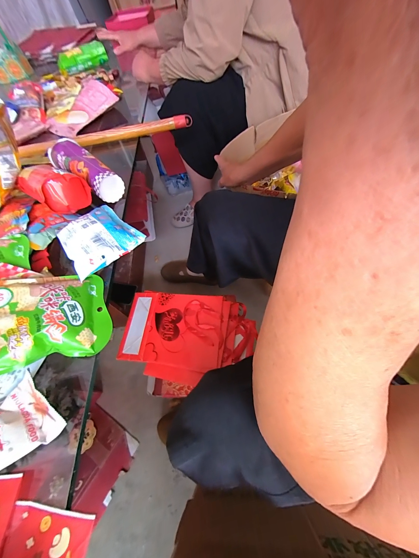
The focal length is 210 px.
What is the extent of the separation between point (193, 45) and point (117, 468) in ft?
3.875

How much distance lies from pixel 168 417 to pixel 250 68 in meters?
1.069

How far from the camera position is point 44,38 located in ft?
3.293

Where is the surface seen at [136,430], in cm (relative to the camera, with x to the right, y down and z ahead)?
(-22.5, 46.4, 63.3)

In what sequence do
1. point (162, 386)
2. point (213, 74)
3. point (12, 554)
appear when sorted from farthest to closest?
point (213, 74) → point (162, 386) → point (12, 554)

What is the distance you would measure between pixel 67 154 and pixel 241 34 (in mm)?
575

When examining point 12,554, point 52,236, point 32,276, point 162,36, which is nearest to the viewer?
point 12,554

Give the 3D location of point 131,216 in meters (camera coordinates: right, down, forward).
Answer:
(-0.280, -0.224, 0.739)

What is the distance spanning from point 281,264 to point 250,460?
209 millimetres

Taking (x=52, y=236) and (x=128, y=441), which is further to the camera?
(x=128, y=441)

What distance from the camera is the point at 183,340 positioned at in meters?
0.527

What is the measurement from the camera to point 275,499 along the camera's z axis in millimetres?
195

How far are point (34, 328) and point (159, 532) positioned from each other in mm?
637

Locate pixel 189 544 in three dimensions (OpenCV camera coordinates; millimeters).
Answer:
(-26, 356, 276)

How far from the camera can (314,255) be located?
2.74 inches

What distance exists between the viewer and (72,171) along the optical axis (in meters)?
0.411

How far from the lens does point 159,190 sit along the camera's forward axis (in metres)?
1.239

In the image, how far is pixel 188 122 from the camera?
548 mm

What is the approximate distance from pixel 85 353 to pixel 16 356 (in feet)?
0.228

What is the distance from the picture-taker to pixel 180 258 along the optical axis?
3.459 ft

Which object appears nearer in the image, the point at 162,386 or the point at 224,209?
the point at 224,209

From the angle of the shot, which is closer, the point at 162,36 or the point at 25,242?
the point at 25,242

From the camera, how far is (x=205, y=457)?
0.647 ft
